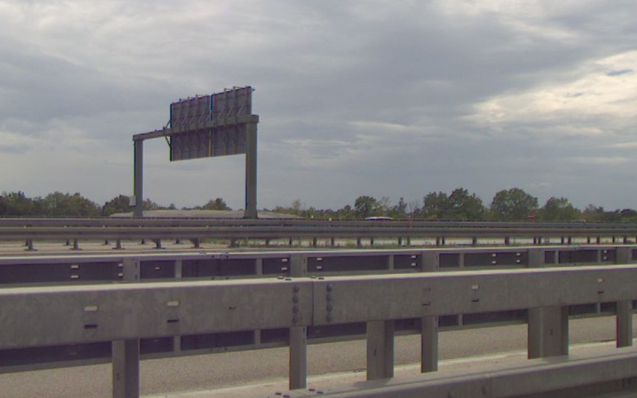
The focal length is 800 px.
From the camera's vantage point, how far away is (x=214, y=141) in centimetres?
5333

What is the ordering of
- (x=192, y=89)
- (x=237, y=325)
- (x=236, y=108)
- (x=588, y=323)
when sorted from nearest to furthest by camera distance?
(x=237, y=325), (x=588, y=323), (x=236, y=108), (x=192, y=89)

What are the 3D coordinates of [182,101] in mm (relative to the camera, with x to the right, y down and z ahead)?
(-9723, -6697, 56412)

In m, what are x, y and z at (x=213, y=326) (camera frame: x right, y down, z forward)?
(-0.40, 0.46, 2.99)

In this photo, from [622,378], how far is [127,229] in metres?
19.2

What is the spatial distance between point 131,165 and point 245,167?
1461cm

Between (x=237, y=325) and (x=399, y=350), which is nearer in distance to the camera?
(x=237, y=325)

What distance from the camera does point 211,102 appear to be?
5377cm

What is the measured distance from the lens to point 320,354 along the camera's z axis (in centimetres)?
825

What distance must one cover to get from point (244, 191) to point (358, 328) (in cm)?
4595

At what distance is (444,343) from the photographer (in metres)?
9.20

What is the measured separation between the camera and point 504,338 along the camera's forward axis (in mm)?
9789

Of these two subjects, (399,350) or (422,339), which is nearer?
(422,339)

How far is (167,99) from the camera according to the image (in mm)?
57644

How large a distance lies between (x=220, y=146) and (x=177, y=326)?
50.3m

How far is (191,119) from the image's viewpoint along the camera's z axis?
54.1m

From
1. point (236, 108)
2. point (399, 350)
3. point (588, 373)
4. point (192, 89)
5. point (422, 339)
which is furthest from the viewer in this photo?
point (192, 89)

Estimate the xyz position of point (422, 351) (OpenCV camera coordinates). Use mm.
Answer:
(765, 1136, 6521)

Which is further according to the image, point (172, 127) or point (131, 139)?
point (131, 139)

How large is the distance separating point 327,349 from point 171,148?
50338 millimetres

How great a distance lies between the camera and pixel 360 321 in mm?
3822

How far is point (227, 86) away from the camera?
172 ft

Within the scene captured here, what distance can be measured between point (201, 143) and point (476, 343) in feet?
152
